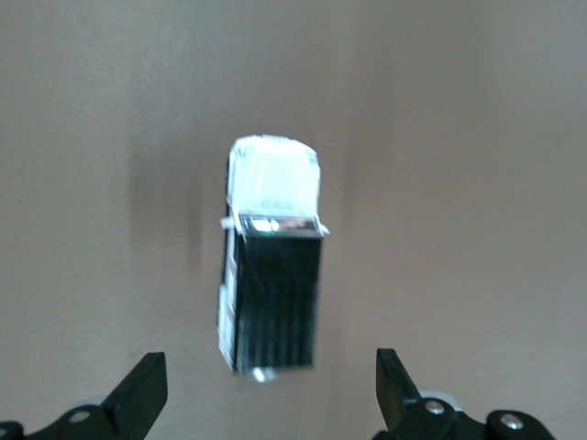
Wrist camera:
- Distance of the spot at pixel (230, 72) from the lens? Write numbers in words.
- twenty-one centimetres
- Find the white jeep toy and give the pixel. Write skip for anything that's not in the picture.
- (271, 260)
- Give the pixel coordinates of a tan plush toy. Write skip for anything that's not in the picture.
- skip
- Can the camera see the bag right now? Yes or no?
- no
- the depth at the spot at pixel (402, 60)? Write numbers in words.
- twenty-three centimetres
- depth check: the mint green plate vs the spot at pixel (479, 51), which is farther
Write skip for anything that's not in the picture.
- skip
